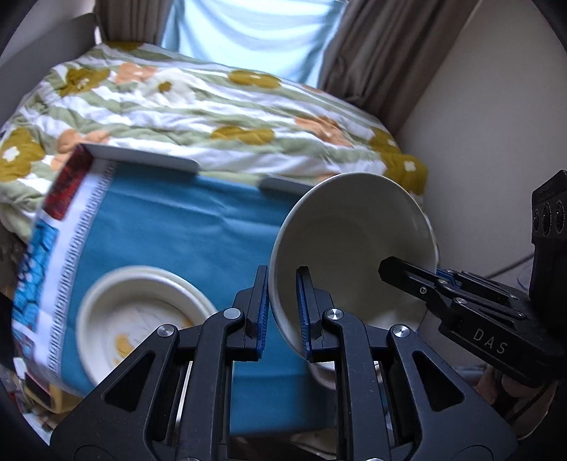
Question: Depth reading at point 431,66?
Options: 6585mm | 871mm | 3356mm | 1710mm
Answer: 871mm

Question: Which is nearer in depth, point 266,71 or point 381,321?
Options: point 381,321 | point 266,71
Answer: point 381,321

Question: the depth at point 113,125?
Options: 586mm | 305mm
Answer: 586mm

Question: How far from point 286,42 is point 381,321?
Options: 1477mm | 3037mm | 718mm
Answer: 1477mm

